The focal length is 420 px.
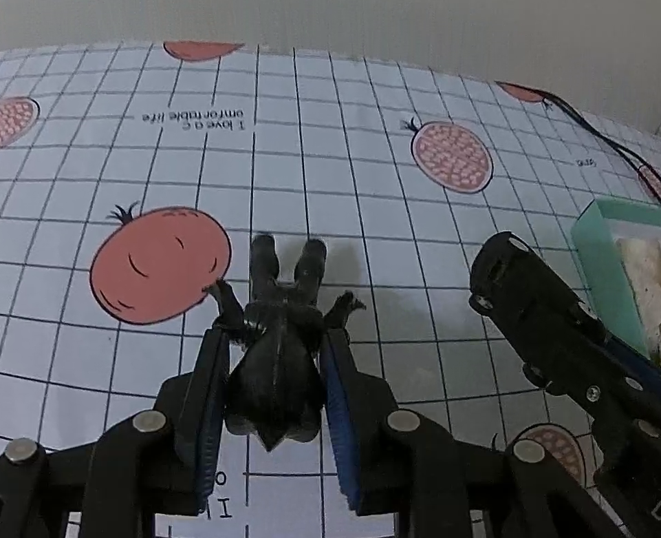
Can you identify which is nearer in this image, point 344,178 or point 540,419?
point 540,419

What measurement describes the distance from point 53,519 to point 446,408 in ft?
0.524

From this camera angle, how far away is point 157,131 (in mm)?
234

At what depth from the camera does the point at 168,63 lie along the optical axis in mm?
274

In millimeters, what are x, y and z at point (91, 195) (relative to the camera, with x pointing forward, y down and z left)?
(200, -38, 128)

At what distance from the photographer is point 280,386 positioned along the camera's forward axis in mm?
105

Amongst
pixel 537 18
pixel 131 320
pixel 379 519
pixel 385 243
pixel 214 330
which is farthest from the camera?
pixel 537 18

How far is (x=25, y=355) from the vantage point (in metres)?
0.149

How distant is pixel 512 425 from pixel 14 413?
223 mm

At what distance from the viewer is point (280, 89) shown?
27.7 centimetres

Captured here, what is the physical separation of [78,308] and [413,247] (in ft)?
0.560

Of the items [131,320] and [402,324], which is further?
[402,324]

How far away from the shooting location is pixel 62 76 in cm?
25.0

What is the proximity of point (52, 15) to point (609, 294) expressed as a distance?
1.545 ft

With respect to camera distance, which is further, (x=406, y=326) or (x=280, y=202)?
(x=280, y=202)

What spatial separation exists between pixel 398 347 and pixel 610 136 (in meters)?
0.349

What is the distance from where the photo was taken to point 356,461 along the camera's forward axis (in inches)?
2.98

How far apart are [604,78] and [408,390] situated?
486mm

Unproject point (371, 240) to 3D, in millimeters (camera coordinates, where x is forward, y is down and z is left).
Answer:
(220, -14, -21)

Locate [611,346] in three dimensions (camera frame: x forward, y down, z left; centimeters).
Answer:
(13.9, 3.2, -11.3)

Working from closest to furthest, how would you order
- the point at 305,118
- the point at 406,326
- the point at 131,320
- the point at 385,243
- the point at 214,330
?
the point at 214,330
the point at 131,320
the point at 406,326
the point at 385,243
the point at 305,118

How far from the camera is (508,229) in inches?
9.69

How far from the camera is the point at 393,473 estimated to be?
0.075 metres
